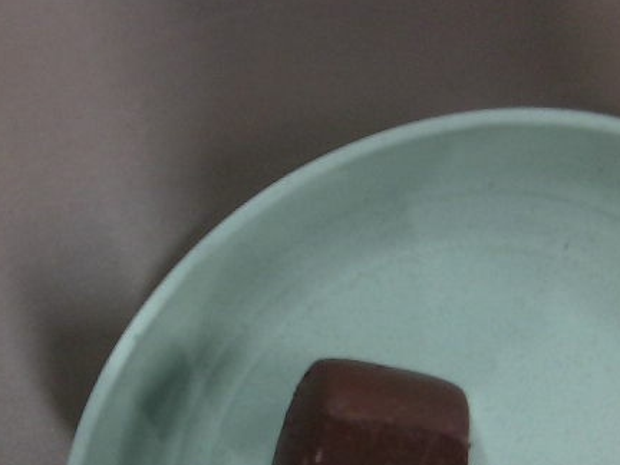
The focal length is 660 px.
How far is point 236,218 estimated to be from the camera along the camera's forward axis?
5.24 inches

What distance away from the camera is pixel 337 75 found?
0.159m

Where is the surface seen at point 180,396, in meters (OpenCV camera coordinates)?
(-0.030, 0.038, 0.152)

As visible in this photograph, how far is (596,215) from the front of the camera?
163 mm

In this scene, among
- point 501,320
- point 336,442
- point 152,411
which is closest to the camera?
point 336,442

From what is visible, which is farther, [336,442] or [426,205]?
[426,205]

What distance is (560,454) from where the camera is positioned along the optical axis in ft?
0.569

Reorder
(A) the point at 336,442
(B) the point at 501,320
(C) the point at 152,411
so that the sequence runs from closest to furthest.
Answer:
(A) the point at 336,442, (C) the point at 152,411, (B) the point at 501,320

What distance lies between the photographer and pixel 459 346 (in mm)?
167

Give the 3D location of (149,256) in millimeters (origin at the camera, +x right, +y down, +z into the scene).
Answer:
(-38, 6, 157)

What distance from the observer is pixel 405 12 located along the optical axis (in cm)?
15.9

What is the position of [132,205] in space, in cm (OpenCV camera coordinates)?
(-4.2, -0.6, 15.5)

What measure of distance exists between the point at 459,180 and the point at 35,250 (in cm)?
9.9

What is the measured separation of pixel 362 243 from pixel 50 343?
0.078 meters

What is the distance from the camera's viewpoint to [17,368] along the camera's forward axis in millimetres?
155

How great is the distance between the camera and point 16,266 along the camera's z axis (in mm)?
153

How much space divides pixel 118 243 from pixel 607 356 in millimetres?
127

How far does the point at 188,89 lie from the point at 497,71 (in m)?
0.074

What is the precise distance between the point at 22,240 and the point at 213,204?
0.045 meters

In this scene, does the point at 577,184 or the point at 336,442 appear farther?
the point at 577,184

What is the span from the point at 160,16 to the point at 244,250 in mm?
58

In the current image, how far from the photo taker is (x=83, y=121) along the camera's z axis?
152mm
